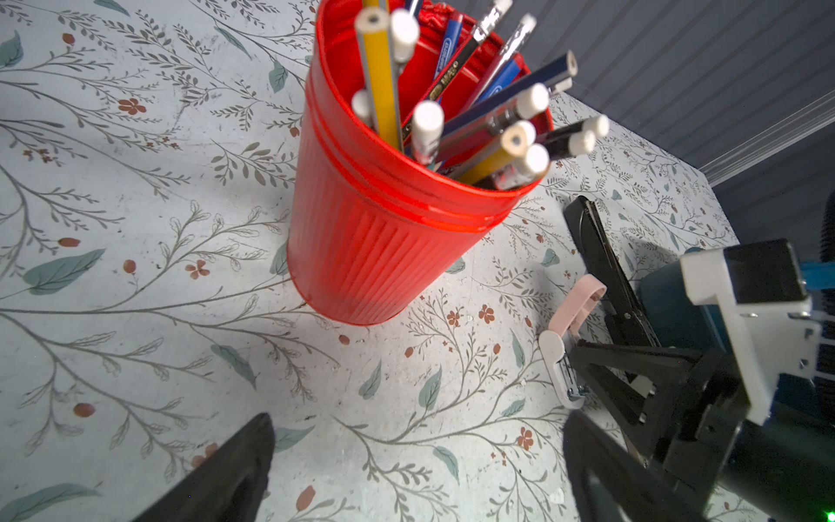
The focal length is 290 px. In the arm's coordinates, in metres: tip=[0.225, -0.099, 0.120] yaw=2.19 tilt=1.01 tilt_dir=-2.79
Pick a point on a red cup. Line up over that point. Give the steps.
Red cup: pixel (384, 222)
Going straight down, the gripper lands at: (345, 430)
Offset right in the image: about -0.019 m (measured parallel to the ground, though from here the point appears right of the landing spot)
Offset up in the image: about 0.061 m
Image right, in the arm's axes = (cos(yaw), sin(yaw)) = (cos(2.19), sin(2.19)) = (-0.580, 0.814)
Image up, in the arm's axes = (-sin(yaw), cos(yaw)) = (-0.814, -0.580)
Move = offset right * image right + offset up * image up = -0.019 * (-0.580, 0.814) + 0.061 * (-0.814, -0.580) = (-0.039, -0.051) m
Target = tip + move = (0.225, -0.099) + (-0.039, -0.051) = (0.186, -0.150) m
Length of the move = sqrt((-0.039)^2 + (-0.051)^2) = 0.064 m
Lined up already (within 0.02 m)? 0.064 >= 0.02, so no
